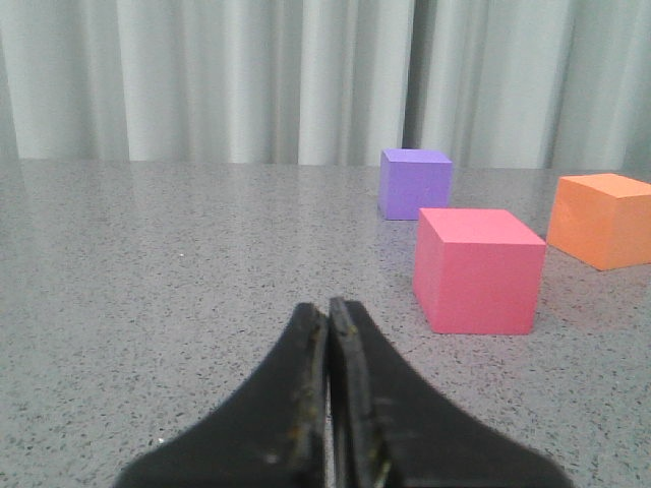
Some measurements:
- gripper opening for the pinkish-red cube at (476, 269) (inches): 3.2
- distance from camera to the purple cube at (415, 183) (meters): 0.485
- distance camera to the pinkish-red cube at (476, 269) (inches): 11.4
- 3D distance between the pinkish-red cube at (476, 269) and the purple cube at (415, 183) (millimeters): 205
